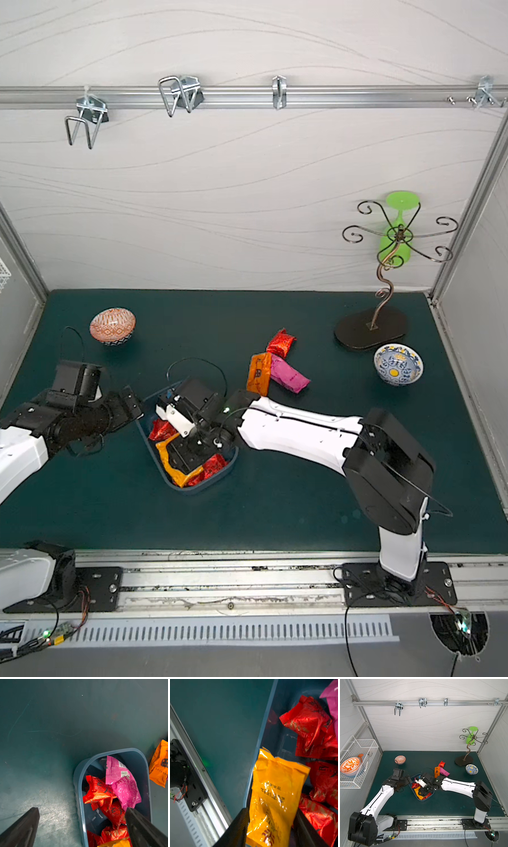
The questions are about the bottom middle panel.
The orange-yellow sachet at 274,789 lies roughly 3 cm from the fingertips.
